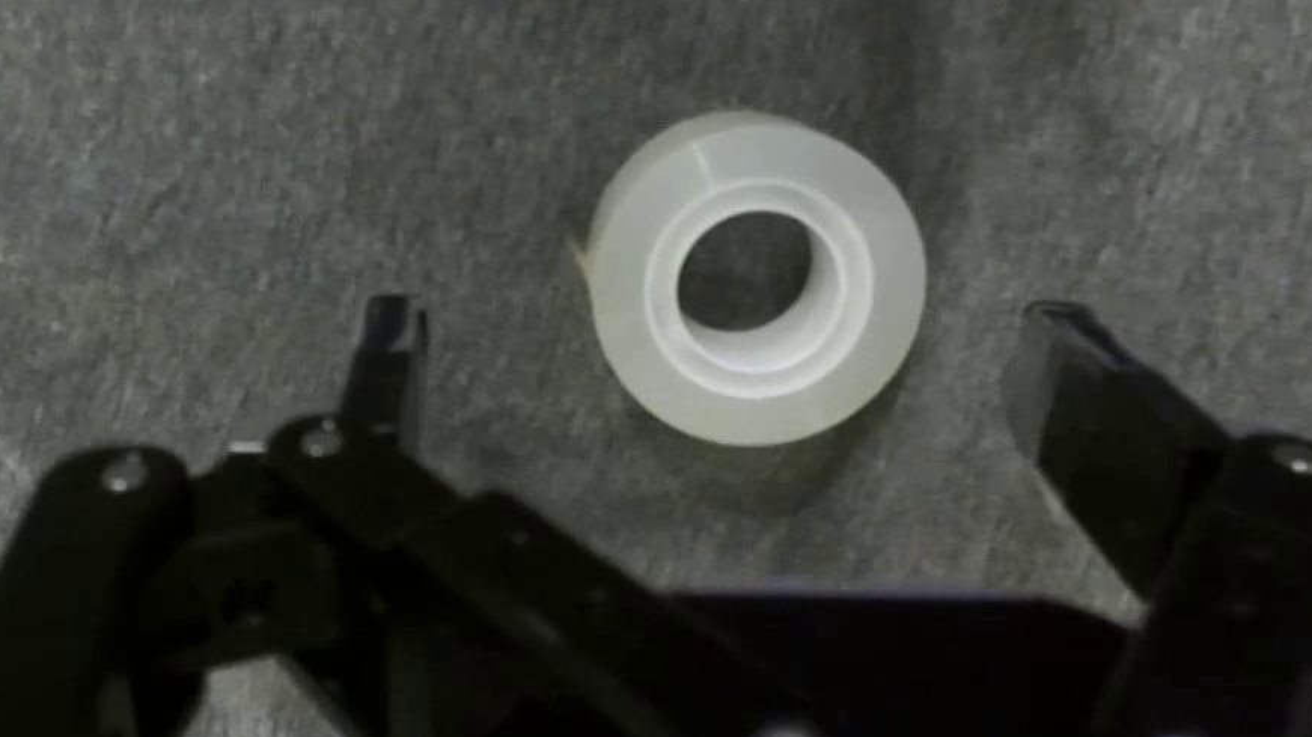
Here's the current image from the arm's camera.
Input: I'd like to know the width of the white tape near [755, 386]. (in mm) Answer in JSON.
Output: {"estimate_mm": 57}
